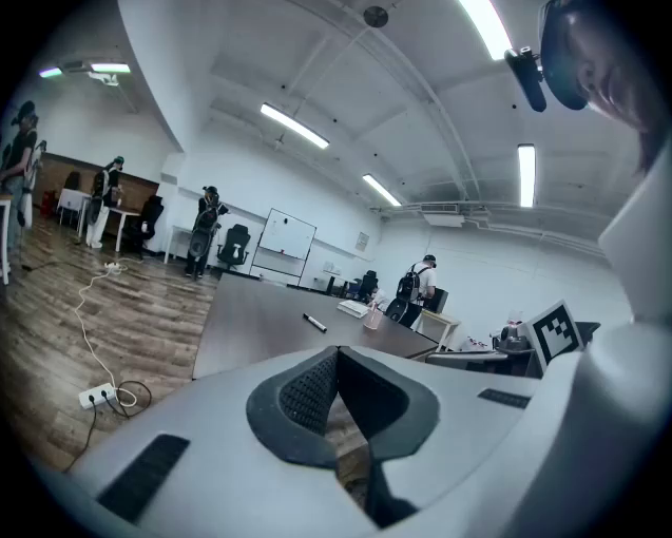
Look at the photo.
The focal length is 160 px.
For this image, determine the depth of the pen holder @ column 372, row 316. Answer in a sentence. Answer: The camera sees the pen holder @ column 372, row 316 at a depth of 2.8 feet.
Estimate the true distance between the pen holder @ column 372, row 316 and pixel column 405, row 186. Answer in a sentence. Answer: The direct distance between the pen holder @ column 372, row 316 and pixel column 405, row 186 works out to 12.8 feet.
Of the marker @ column 315, row 323 and pixel column 392, row 243, is the latter farther from the camera? (Y/N) Answer: Y
Distance of pixel column 340, row 176 from the lens? Tell me briefly. Answer: Pixel column 340, row 176 sits 12.6 feet from the camera.
